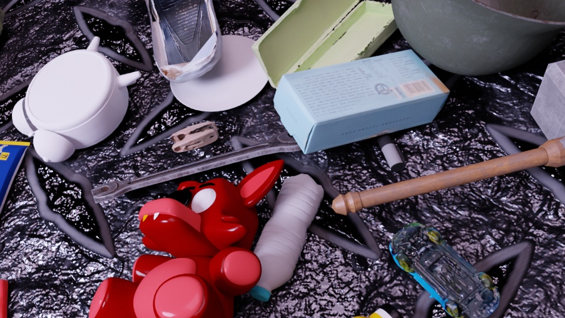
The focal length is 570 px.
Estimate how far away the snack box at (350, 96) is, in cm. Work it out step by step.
Edge pixels: (280, 121), (440, 81)
Real span ≈ 17.9 cm
Span in the image = √((440 - 280)² + (121 - 81)²) = 165 px
Distance = focal length × real span / span in the image = 570 × 17.9 / 165 = 61.8 cm
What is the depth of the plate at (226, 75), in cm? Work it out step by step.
Edge pixels: (182, 104), (254, 40)
Real span ≈ 12.6 cm
Span in the image = √((254 - 182)² + (104 - 40)²) = 96 px
Distance = focal length × real span / span in the image = 570 × 12.6 / 96 = 74.8 cm
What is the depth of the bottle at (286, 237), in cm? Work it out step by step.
Edge pixels: (308, 174), (258, 300)
Real span ≈ 13.6 cm
Span in the image = √((308 - 258)² + (300 - 174)²) = 136 px
Distance = focal length × real span / span in the image = 570 × 13.6 / 136 = 57.0 cm
